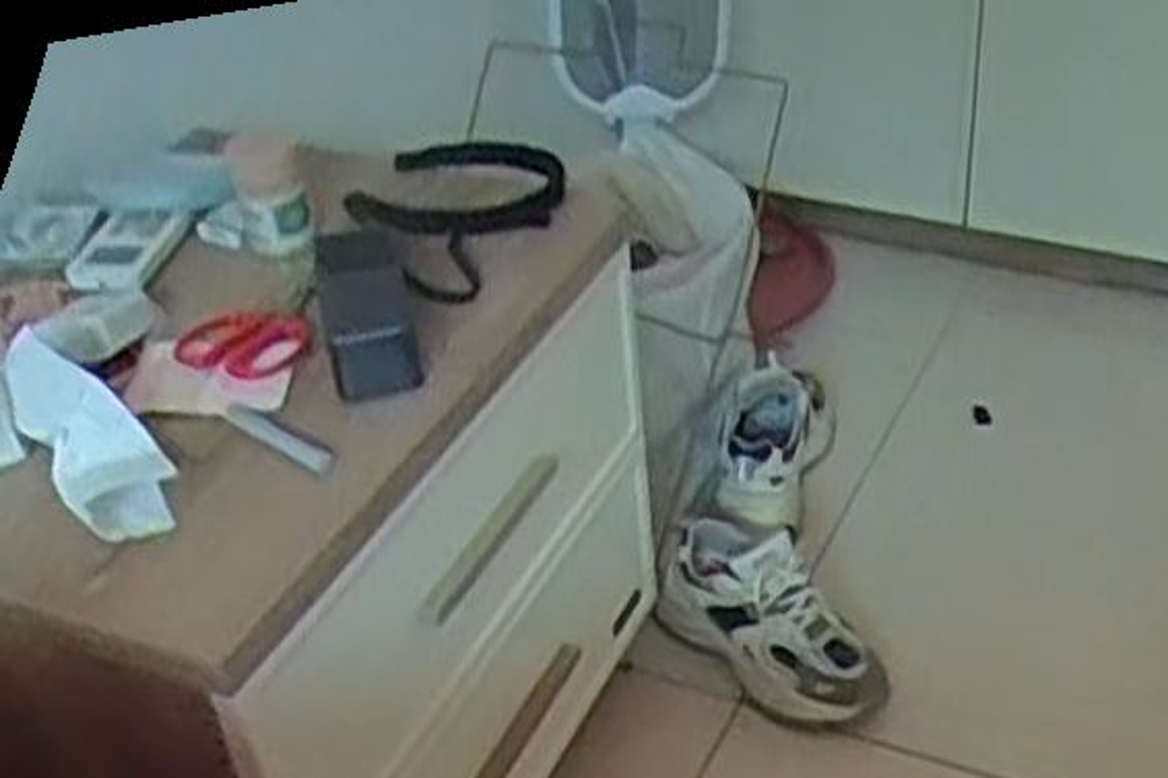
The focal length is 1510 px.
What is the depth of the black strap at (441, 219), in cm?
110.4
